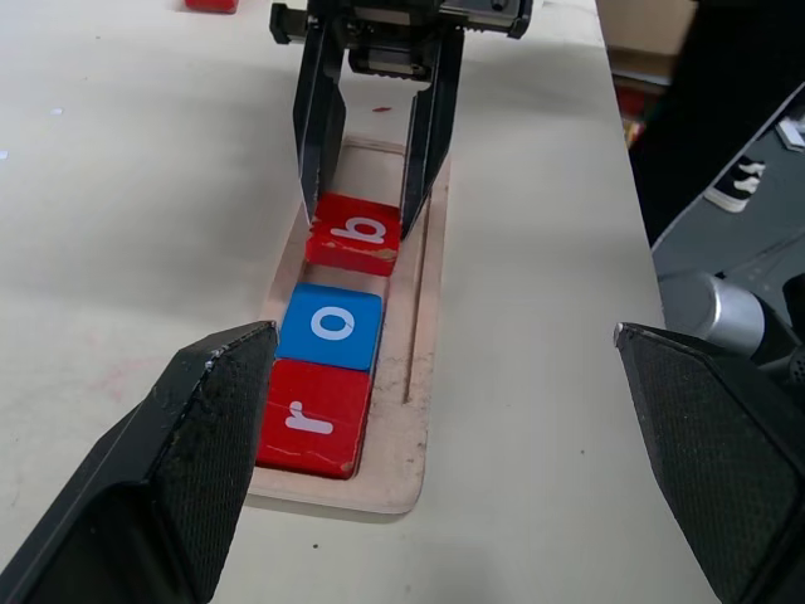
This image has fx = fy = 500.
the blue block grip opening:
32 millimeters
